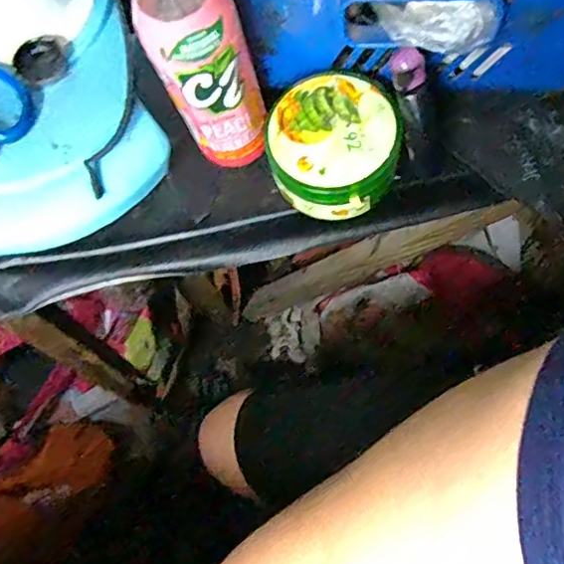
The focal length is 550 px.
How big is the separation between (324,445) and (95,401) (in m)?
0.434

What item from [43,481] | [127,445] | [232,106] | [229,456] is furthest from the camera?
[127,445]

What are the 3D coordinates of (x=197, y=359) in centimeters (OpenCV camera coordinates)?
(-16.0, 15.1, 108.7)

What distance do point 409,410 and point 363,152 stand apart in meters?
0.758

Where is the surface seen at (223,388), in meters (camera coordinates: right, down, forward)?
(-0.112, 0.209, 1.094)

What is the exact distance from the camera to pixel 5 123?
1.466 feet

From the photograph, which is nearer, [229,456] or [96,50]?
[96,50]

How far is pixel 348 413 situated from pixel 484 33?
0.838m

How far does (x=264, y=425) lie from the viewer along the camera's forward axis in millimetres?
1102

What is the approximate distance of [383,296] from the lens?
39.85 inches

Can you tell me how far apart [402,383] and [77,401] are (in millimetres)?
588

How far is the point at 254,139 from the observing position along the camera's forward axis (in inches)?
17.69

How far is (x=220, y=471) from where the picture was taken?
605 mm

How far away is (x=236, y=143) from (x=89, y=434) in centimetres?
72.3

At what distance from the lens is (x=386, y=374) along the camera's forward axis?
41.65 inches

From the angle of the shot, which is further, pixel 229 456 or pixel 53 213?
pixel 229 456

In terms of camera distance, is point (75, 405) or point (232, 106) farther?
point (75, 405)

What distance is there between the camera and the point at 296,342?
1.071 meters

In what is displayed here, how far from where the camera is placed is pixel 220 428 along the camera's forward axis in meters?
0.597

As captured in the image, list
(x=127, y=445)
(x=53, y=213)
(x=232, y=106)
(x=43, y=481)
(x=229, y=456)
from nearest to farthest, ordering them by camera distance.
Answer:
(x=232, y=106) < (x=53, y=213) < (x=229, y=456) < (x=43, y=481) < (x=127, y=445)

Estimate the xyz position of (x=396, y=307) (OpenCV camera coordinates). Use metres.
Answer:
(0.215, 0.049, 1.015)

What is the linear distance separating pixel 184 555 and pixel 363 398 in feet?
1.392

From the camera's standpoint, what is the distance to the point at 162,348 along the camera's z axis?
41.46 inches
